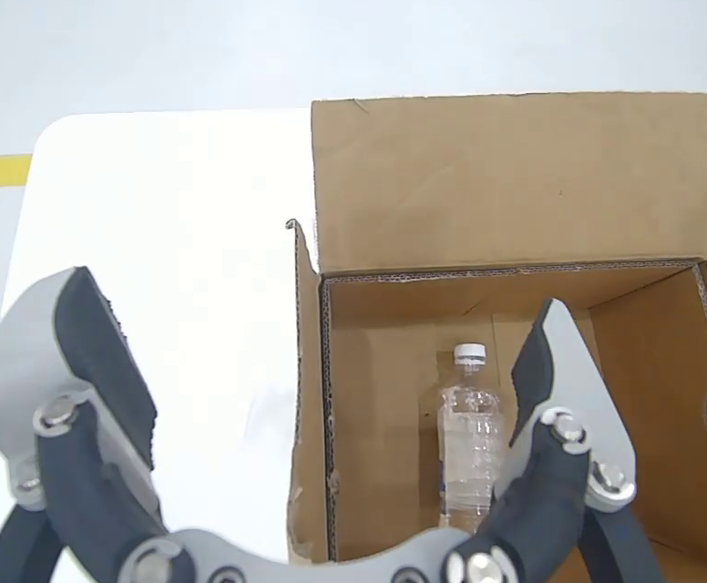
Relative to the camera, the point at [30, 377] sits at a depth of 0.078 metres.
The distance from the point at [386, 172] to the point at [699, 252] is 0.248 metres.
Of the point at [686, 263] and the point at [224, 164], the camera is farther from the point at [224, 164].
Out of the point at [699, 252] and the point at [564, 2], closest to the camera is the point at [699, 252].
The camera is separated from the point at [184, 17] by 1.315 metres.
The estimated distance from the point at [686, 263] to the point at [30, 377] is 0.415 metres.
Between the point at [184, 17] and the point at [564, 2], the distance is 1.247 metres.
